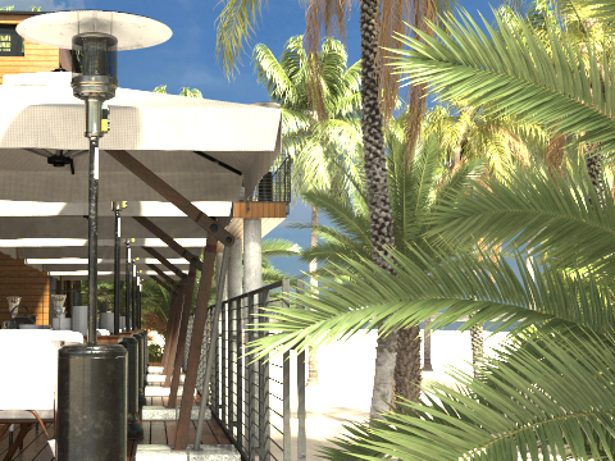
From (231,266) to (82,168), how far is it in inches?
826

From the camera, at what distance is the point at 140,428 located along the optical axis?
26.7 feet

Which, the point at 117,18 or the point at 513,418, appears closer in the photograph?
the point at 513,418

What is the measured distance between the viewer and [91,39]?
4.98 metres

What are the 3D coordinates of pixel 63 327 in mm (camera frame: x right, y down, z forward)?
(-1399, 554, 6456)

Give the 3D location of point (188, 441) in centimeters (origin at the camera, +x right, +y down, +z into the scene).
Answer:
(-83, 147, 795)

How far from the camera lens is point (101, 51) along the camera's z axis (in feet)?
16.4

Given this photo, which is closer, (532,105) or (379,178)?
(532,105)

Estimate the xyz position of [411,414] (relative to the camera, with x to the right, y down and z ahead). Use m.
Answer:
(0.47, 0.84, 5.23)

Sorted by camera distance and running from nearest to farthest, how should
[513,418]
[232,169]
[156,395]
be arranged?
[513,418], [232,169], [156,395]

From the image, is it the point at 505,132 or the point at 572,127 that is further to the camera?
the point at 505,132

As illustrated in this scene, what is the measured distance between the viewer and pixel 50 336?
541 centimetres

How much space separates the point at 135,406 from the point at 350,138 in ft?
143

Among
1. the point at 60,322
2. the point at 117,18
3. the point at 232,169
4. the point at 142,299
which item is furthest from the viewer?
the point at 142,299

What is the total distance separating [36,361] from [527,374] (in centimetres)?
279

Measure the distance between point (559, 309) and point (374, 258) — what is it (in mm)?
15594

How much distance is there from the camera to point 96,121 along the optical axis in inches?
198

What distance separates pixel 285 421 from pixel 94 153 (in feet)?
4.79

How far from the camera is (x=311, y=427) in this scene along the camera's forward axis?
29.0 meters

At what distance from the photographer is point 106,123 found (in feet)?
16.5

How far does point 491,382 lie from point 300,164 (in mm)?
45712

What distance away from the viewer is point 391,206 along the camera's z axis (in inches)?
865

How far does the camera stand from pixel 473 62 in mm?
4120
